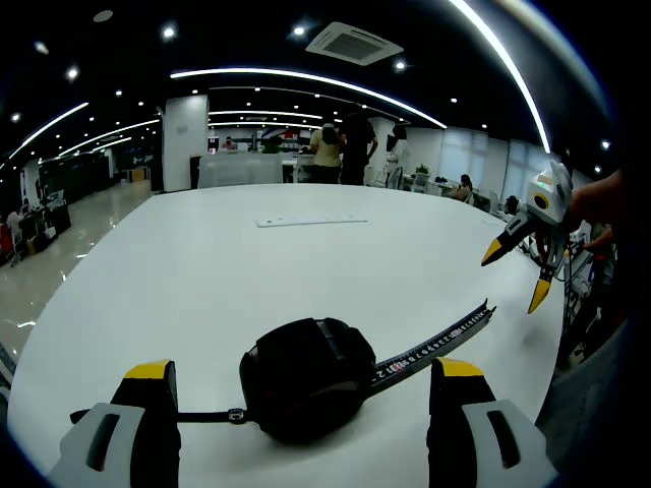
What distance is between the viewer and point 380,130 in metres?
6.335

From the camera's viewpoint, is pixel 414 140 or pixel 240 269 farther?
pixel 414 140

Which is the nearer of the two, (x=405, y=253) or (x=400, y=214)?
(x=405, y=253)

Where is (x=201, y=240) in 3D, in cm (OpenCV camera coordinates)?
(-22.4, -3.6, 39.4)

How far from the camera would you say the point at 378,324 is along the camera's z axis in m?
0.232

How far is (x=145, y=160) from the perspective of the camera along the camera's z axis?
4.193 meters

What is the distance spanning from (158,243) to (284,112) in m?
7.307

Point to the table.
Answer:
(235,264)

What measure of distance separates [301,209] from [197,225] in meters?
0.295

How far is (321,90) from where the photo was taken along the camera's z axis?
473.1 centimetres

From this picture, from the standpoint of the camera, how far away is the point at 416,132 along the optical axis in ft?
20.085

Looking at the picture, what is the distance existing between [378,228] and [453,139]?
7296mm

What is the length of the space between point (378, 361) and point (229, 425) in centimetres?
14.7

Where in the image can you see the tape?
(306, 398)

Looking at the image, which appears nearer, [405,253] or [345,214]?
[405,253]

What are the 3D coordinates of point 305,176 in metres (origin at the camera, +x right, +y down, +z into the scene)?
(-0.129, -1.420, 3.544)

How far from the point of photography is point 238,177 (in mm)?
1026

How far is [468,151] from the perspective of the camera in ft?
15.352

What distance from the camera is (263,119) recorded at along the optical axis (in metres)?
5.795
